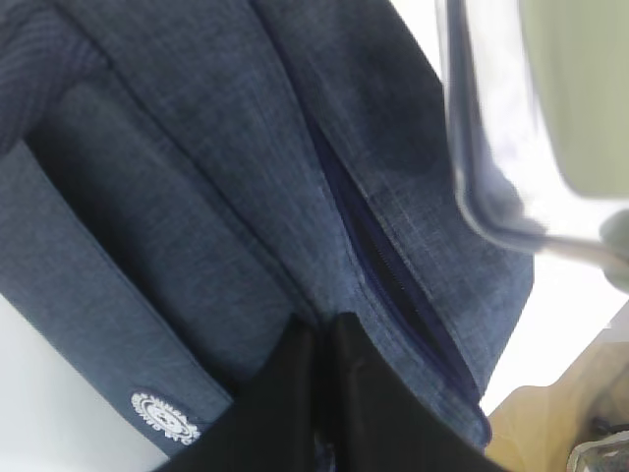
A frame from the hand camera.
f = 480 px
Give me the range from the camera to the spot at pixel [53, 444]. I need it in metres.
0.214 metres.
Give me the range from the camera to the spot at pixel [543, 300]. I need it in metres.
0.451 metres.
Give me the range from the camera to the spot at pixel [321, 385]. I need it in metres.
0.109 metres.
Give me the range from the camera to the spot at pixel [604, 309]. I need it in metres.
0.504 metres.
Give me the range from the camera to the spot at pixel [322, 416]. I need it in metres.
0.104 metres.
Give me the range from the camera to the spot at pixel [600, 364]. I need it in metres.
1.812 metres.
